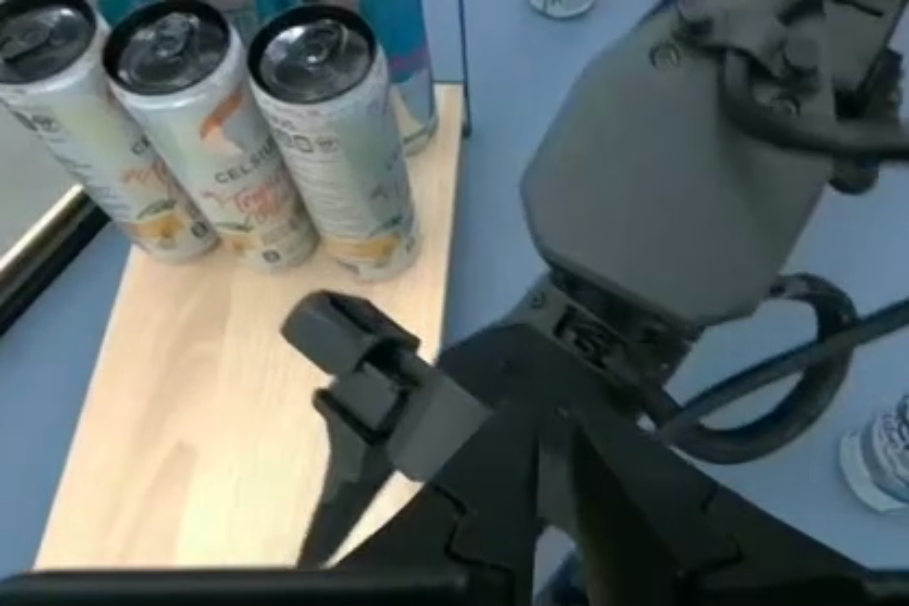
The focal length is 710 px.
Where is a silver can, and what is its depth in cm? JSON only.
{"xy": [177, 53], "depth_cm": 30.3}
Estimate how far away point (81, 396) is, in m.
0.44
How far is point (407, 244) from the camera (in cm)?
41.1
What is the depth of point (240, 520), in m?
0.36
